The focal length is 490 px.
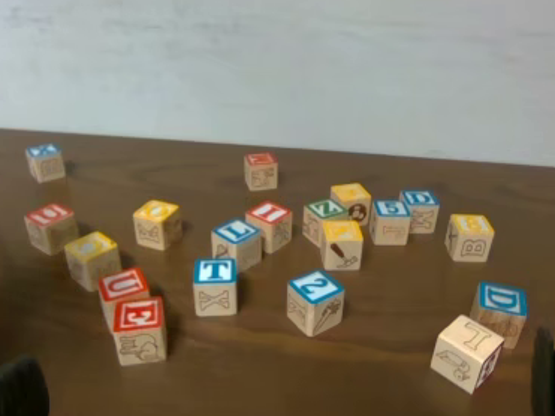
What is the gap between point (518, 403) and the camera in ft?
0.951

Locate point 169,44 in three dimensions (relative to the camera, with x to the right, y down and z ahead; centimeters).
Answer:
(-12.8, -19.5, 58.5)

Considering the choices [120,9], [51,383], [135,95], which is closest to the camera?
[51,383]

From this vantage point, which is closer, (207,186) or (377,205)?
(377,205)

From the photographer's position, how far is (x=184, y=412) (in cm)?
28.2

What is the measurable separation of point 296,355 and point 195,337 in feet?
0.235

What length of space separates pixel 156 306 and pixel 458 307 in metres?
0.222

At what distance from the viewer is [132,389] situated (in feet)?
0.971

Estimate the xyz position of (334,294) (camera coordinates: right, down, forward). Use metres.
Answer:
(0.039, 0.059, 0.329)

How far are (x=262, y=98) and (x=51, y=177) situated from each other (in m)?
0.259

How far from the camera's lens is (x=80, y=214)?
474mm

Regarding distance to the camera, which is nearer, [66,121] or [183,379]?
[183,379]

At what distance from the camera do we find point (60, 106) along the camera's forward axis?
0.642m

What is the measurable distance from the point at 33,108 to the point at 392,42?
18.32 inches

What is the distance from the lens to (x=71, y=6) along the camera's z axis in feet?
1.903

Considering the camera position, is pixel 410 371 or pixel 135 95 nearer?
pixel 410 371

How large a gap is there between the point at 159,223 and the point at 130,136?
28.0cm

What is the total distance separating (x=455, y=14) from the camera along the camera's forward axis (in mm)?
528

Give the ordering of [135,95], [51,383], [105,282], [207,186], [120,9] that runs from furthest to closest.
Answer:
[135,95] → [120,9] → [207,186] → [105,282] → [51,383]

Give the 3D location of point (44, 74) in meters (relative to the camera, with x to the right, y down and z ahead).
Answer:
(-0.296, -0.170, 0.623)

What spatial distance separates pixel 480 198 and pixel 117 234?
0.373m

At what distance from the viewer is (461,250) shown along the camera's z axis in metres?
0.413

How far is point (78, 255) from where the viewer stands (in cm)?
36.5
